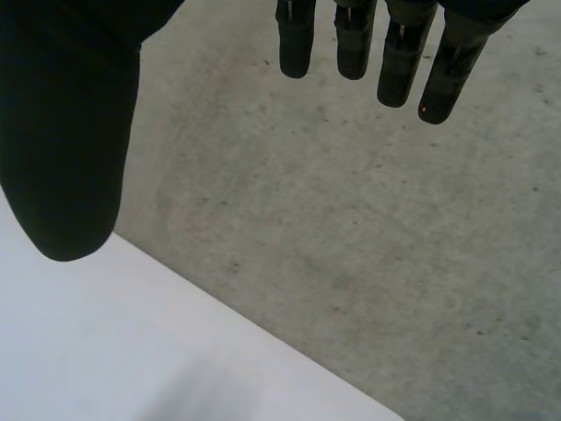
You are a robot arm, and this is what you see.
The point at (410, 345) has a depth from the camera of 655 mm.
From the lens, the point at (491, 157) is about 599 mm away.
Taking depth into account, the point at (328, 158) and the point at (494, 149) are 275 mm apart.
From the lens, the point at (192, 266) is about 700 mm away.
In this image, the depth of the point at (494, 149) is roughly 597 mm.
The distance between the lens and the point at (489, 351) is 634 mm.
